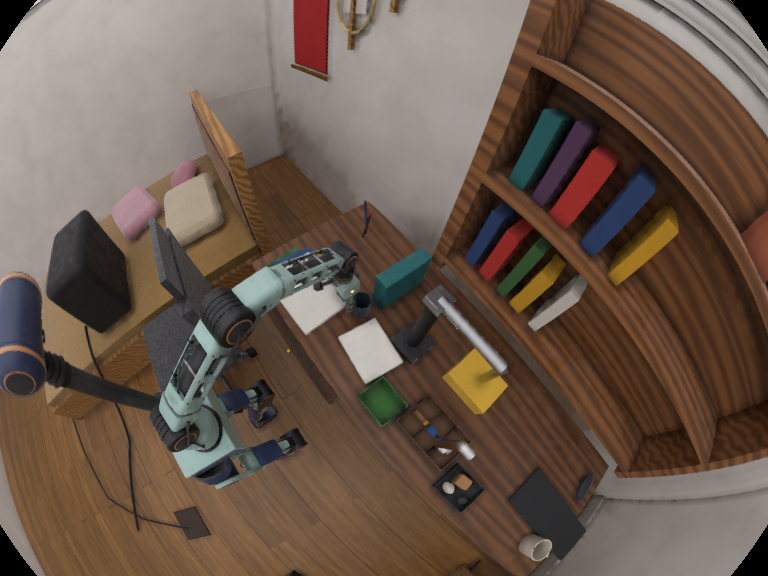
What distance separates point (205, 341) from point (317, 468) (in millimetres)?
1326

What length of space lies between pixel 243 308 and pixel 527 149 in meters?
0.688

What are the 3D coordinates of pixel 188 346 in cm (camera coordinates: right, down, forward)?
(-39.0, 11.7, 43.6)

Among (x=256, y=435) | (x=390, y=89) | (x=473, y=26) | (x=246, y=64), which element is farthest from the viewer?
(x=246, y=64)

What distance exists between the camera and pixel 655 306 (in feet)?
1.579

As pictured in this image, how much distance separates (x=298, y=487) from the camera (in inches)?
49.23

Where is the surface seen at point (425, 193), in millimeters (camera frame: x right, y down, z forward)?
(214, -488, 1336)

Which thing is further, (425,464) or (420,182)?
(420,182)

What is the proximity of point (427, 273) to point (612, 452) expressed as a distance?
3.552 ft

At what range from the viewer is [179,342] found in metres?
1.154

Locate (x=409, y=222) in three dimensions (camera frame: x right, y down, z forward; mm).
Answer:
(153, -392, 1590)

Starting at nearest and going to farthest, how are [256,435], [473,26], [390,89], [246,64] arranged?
[473,26], [390,89], [256,435], [246,64]

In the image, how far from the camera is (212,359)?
1.413 feet

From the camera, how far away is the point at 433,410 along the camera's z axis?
0.872 metres

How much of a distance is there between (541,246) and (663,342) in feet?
1.479

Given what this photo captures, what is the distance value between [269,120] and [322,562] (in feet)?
11.987

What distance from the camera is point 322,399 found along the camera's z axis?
154.3 cm

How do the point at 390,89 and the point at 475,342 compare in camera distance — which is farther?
the point at 390,89

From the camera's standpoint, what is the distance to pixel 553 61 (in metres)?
0.332

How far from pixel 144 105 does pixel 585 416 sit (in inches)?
130.00

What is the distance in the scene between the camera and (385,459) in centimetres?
140.2

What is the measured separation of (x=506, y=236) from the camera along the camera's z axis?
28.00 inches
